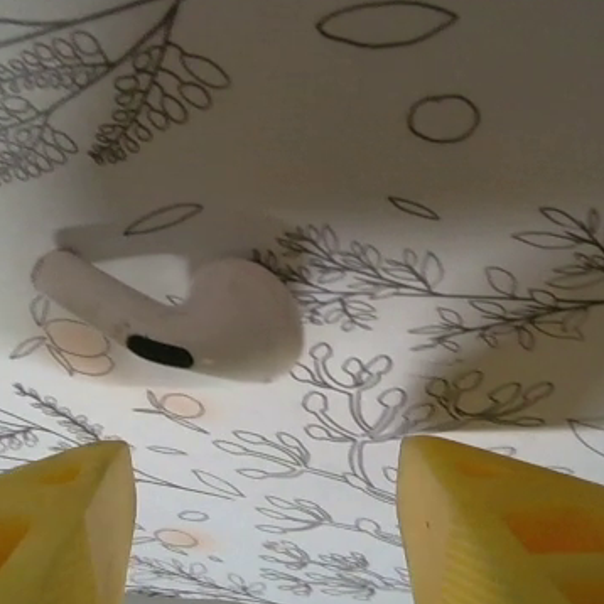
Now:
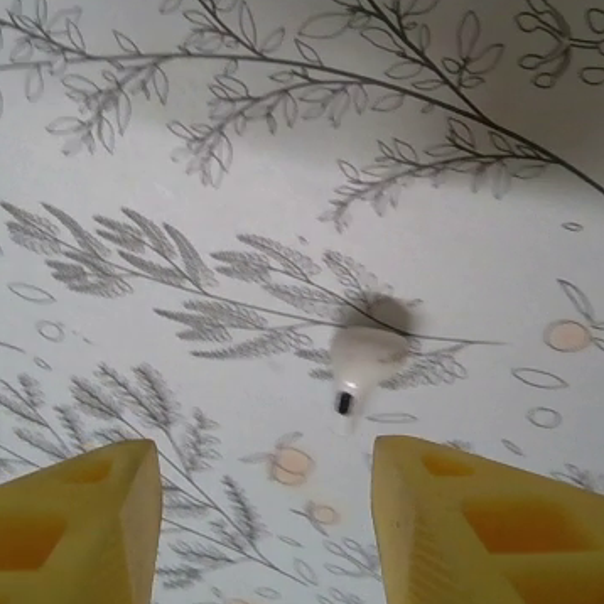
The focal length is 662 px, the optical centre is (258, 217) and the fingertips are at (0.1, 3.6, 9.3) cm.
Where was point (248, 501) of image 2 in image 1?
[72, 412]
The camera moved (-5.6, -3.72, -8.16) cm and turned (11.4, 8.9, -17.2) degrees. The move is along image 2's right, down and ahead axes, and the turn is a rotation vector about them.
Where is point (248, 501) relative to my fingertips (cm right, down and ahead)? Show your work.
In image 1: (72, 412)
Lens distortion: small
Corrected for the turn = (72, 412) rotated by (-11.4, -8.9, 17.2) degrees = (-143, 491)
Disparity in x = -143 - 248 = -391 px
Pixels from centre = -143 - 258 = -401 px
Depth = (focal length * move right - pixels from centre * move ahead) / disparity = (662 * (-5.6) - (-401) * (-8.16)) / (-391) = (-3707.2 - 3272.16) / (-391) = -6979.36 / (-391) = 17.9 cm
Right of the camera = (x - centre x) * depth / focal length = (248 - 258) * 17.9 / 662 = -0.3 cm
Down from the camera = (y - centre y) * depth / focal length = (501 - 217) * 17.9 / 662 = 7.7 cm
From the fingertips = (right, down, depth) - fingertips = (-0.3, 7.7, 17.9) - (0.1, 3.6, 9.3) = (-0.4, 4.1, 8.6) cm
Would closing now pinch that exact spot? no
